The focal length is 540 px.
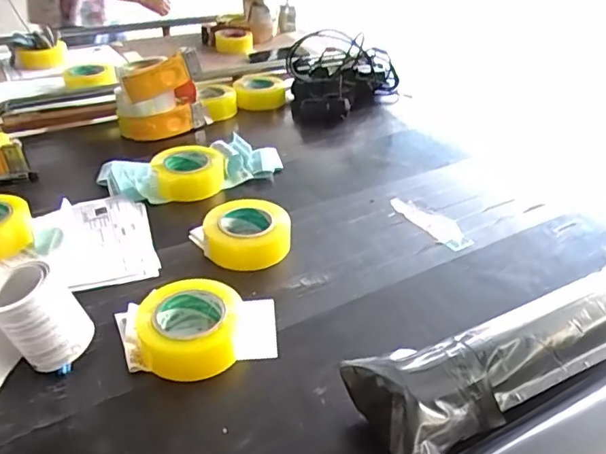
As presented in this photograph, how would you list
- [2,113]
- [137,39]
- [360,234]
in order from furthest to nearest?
[137,39], [2,113], [360,234]

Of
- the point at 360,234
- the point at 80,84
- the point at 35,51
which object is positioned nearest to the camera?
the point at 360,234

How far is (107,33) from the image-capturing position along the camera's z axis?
1.907m

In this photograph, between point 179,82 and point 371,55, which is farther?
point 371,55

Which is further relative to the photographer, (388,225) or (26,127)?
(26,127)

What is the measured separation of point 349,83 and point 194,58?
14.48 inches

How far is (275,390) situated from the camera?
600mm

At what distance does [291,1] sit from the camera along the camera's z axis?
5.670 feet

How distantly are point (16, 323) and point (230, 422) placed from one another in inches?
9.75

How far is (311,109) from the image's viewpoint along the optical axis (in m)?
1.190

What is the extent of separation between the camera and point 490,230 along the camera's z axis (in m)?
0.859

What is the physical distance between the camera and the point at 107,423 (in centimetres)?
56.5

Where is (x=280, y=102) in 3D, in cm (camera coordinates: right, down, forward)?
(-5.4, -30.3, 130.9)

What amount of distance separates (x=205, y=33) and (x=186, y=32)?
54.1 centimetres

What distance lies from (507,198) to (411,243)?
8.43 inches

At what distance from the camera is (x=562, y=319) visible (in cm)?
59.3

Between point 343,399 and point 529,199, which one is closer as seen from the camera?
point 343,399

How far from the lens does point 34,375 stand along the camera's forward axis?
2.020 feet

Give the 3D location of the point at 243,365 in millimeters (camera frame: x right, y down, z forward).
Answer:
(-70, 162, 632)

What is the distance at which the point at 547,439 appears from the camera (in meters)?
0.465

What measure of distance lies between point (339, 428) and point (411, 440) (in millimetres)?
107

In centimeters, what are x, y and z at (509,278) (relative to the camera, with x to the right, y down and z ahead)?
(28.9, 7.2, 75.7)

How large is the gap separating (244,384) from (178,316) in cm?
13.0
